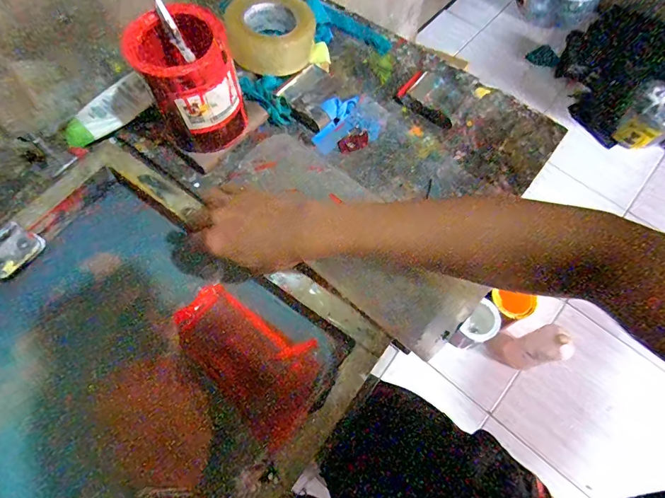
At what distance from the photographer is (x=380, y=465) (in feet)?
1.51

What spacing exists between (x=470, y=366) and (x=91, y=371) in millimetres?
957

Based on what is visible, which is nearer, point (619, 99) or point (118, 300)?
point (118, 300)

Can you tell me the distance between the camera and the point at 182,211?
0.50m

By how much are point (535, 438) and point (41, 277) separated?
1.16 meters

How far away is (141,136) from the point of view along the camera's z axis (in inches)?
23.11

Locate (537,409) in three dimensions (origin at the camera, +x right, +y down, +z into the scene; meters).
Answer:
(0.535, 0.421, 1.054)

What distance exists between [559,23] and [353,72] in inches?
54.77

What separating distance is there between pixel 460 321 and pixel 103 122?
1.814ft

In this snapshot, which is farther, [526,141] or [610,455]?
[610,455]

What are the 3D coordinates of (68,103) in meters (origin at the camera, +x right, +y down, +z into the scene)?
(-0.376, -0.207, 0.576)

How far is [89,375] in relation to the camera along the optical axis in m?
0.46

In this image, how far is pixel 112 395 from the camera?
0.45 m

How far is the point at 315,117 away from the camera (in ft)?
1.90

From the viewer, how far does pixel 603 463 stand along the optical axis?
104.3 centimetres

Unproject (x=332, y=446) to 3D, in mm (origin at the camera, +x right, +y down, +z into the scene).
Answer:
(0, 228, 465)

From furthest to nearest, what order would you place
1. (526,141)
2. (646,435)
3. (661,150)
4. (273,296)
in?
(661,150) > (646,435) > (526,141) > (273,296)

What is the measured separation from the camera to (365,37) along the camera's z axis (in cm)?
66.9

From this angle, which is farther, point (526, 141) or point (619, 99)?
point (619, 99)

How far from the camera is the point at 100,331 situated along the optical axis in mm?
479

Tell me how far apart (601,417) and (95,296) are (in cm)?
117.0

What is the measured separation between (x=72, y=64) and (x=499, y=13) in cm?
169.2

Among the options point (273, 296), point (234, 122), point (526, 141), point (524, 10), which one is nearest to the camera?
point (273, 296)
